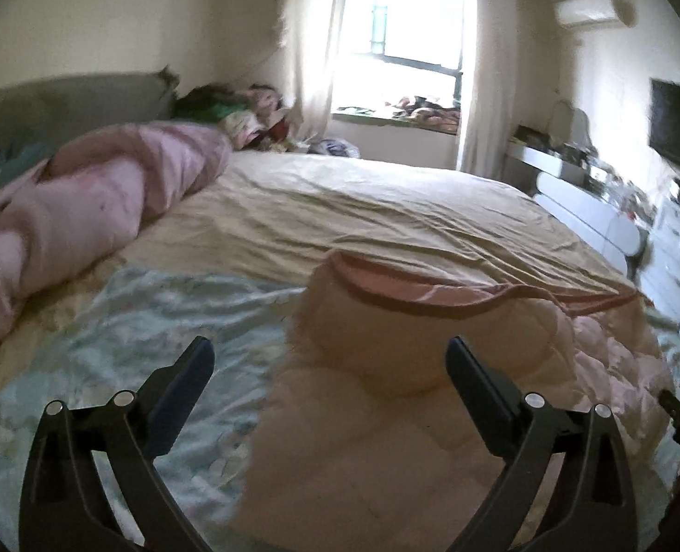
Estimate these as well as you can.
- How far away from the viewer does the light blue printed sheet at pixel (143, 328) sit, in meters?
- Around 0.358 m.
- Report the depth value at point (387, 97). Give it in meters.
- Roughly 2.487 m.
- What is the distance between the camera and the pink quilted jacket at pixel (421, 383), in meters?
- About 0.202 m.
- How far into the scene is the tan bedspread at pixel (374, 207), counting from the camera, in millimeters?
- It's 812 mm away.
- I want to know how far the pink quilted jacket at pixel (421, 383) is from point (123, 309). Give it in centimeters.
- I'd say 45.9 cm.
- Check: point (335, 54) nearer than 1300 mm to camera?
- nope
